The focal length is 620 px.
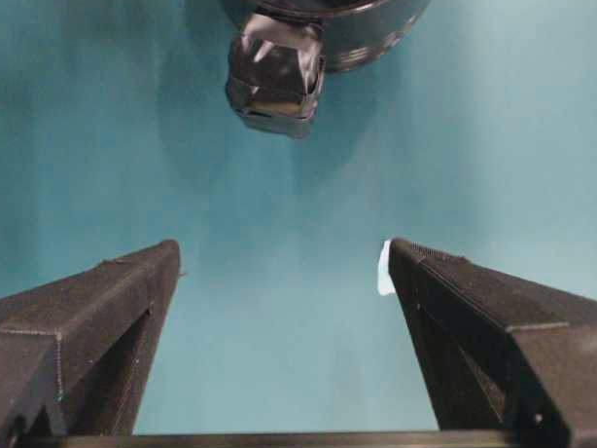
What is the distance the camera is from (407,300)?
151mm

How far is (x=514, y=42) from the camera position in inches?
7.78

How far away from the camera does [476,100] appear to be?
19.8cm

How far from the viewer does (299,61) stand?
0.454 feet

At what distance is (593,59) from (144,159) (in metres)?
0.148

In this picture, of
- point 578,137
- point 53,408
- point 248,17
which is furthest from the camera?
point 578,137

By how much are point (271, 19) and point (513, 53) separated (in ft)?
0.308

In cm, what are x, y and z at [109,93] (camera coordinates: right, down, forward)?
(-6.3, -4.3, 20.4)

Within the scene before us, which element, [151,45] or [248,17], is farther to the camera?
[151,45]

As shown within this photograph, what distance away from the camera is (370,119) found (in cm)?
20.0

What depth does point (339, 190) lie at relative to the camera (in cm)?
20.0

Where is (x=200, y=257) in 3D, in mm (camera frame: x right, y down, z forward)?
(-32, 11, 202)

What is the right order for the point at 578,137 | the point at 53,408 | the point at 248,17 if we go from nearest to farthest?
the point at 53,408 < the point at 248,17 < the point at 578,137

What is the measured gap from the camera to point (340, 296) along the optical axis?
20.0 centimetres

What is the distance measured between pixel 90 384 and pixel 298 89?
0.255ft

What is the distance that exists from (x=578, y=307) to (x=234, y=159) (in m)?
0.123

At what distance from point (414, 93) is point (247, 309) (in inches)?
3.47

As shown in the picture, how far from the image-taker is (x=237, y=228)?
0.661 ft

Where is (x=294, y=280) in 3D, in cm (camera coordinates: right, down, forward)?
(-0.1, 1.8, 20.0)

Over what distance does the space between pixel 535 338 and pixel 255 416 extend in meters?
0.126

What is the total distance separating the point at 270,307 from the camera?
0.659 feet

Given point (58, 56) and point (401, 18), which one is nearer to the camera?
point (401, 18)

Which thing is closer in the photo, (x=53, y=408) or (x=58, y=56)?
(x=53, y=408)
